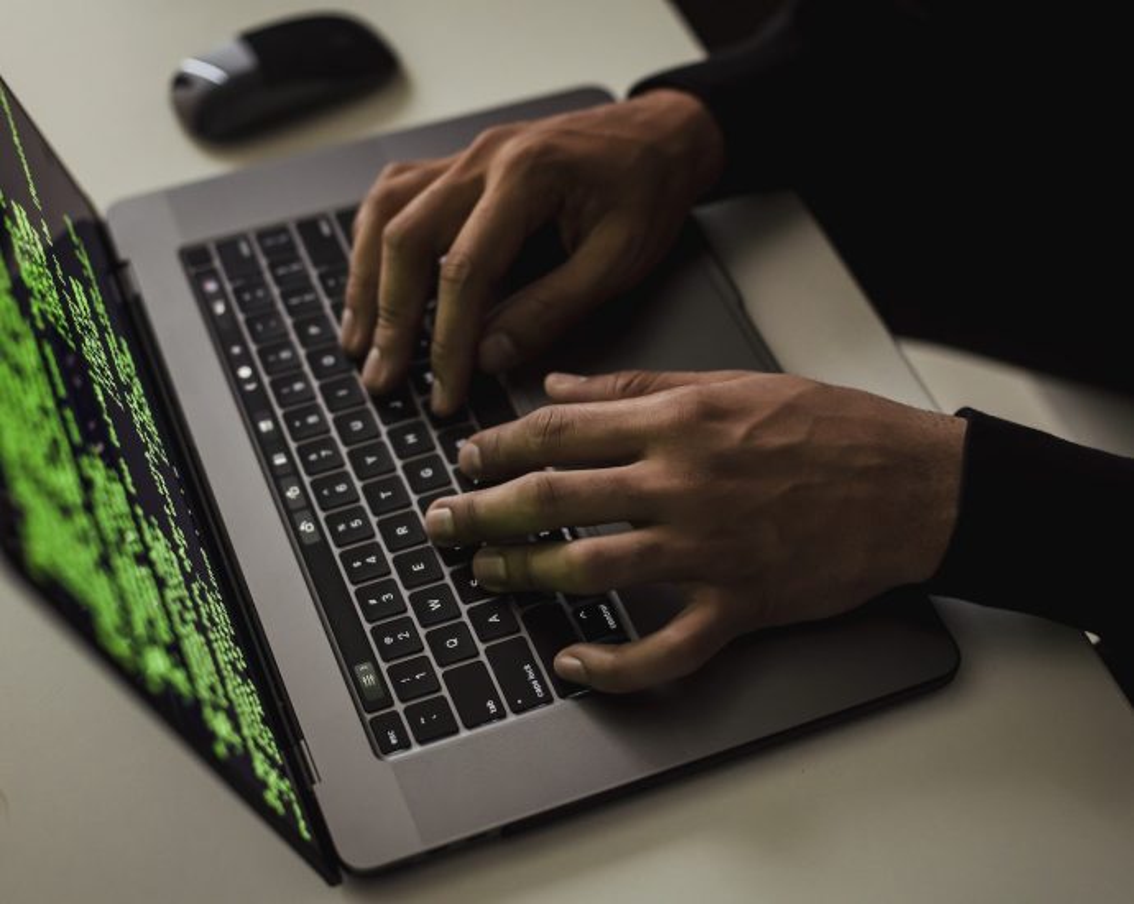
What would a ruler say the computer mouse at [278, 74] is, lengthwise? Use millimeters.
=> 96
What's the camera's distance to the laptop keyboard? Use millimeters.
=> 722
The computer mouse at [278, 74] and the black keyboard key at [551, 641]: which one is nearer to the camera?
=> black keyboard key
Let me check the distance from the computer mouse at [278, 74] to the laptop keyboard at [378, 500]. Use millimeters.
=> 218
